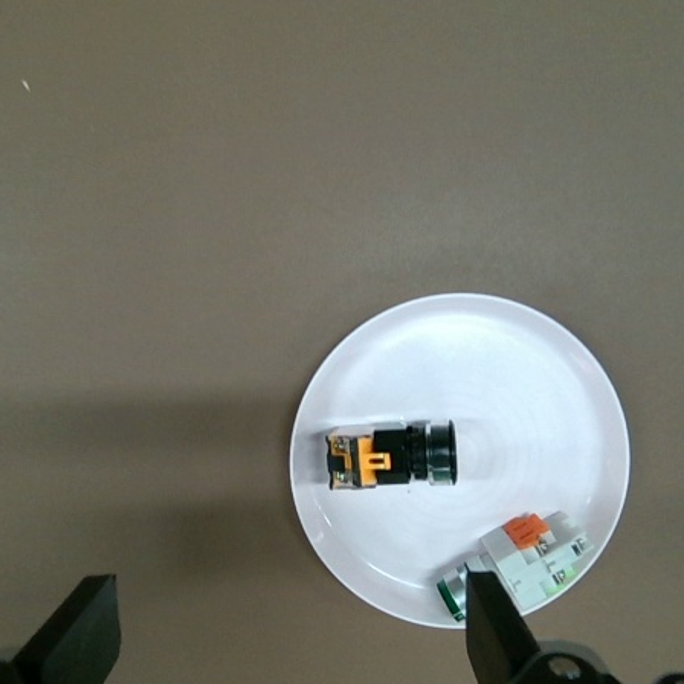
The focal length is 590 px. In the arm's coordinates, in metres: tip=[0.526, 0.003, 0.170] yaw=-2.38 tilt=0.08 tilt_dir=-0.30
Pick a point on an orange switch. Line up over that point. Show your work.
Orange switch: at (388, 457)
Going straight down, the gripper lands at: (321, 461)
Error right in the image: about 0.036 m
Error up in the image: about 0.009 m
Image right, in the arm's axes = (cos(yaw), sin(yaw)) = (cos(-2.38), sin(-2.38)) = (-0.724, -0.690)
Image up, in the arm's axes = (-sin(yaw), cos(yaw)) = (0.690, -0.724)
Move = error right * image right + error up * image up = 0.036 * (-0.724, -0.690) + 0.009 * (0.690, -0.724) = (-0.020, -0.031) m
Goal = tip + move = (0.526, 0.003) + (-0.020, -0.031) = (0.506, -0.028) m
Length of the move = sqrt((-0.020)^2 + (-0.031)^2) = 0.037 m
Lined up to begin with (within 0.02 m)? 0.037 >= 0.02, so no
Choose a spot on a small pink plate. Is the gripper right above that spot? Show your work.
Small pink plate: at (495, 367)
Going straight down, the gripper lands at: (321, 461)
Error right in the image: about 0.099 m
Error up in the image: about 0.052 m
Image right, in the arm's axes = (cos(yaw), sin(yaw)) = (cos(-2.38), sin(-2.38)) = (-0.724, -0.690)
Image up, in the arm's axes = (-sin(yaw), cos(yaw)) = (0.690, -0.724)
Move = error right * image right + error up * image up = 0.099 * (-0.724, -0.690) + 0.052 * (0.690, -0.724) = (-0.036, -0.106) m
Goal = tip + move = (0.526, 0.003) + (-0.036, -0.106) = (0.490, -0.103) m
Length of the move = sqrt((-0.036)^2 + (-0.106)^2) = 0.112 m
Lined up (within 0.02 m)? 0.112 >= 0.02, so no
